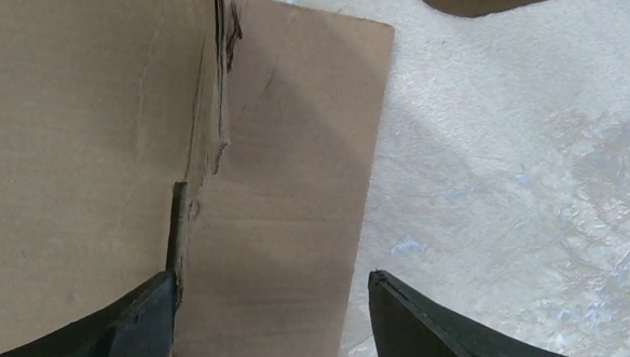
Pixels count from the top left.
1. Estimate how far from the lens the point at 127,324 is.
Somewhere near 9.4 cm.
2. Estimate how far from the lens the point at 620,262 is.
Somewhere near 20.3 cm.
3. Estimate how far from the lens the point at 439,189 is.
Somewhere near 17.7 cm.
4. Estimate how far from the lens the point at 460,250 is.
Somewhere near 18.3 cm.
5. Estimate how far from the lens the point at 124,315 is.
Somewhere near 9.6 cm.
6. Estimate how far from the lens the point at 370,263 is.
Somewhere near 17.5 cm.
